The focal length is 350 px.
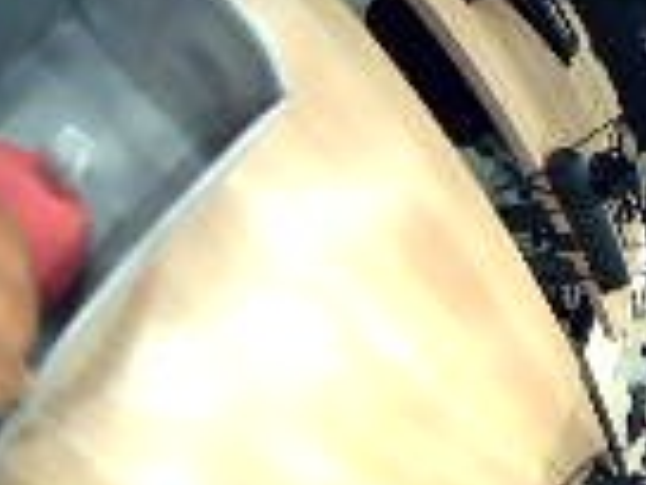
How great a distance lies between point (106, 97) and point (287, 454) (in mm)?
377

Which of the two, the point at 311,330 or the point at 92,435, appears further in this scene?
the point at 311,330

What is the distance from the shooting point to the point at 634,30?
39.1 centimetres

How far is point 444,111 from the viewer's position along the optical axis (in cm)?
82.8

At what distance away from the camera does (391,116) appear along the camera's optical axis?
430 millimetres

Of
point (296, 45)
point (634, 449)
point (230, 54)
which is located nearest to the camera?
point (230, 54)

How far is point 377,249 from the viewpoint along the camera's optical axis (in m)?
0.40

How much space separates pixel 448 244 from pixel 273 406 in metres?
0.30

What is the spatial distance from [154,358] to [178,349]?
0.88 inches

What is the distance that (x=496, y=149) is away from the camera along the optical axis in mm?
1443

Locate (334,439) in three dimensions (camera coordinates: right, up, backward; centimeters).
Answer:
(1.0, -21.3, -35.2)

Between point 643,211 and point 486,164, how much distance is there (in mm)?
1012

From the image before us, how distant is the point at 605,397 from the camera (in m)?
0.77

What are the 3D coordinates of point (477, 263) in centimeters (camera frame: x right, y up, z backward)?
(22.2, -3.1, -48.1)

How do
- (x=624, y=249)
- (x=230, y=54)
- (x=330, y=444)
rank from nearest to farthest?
1. (x=230, y=54)
2. (x=330, y=444)
3. (x=624, y=249)

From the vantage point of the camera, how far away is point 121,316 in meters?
0.28

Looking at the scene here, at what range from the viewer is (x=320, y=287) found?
364mm

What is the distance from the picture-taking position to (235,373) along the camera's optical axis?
0.32 m

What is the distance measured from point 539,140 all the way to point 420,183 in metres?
0.24

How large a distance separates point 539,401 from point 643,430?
0.91 m

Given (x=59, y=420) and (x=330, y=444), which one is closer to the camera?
(x=59, y=420)

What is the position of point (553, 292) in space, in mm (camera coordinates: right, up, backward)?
(1219, -264, -1634)

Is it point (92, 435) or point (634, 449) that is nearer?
point (92, 435)
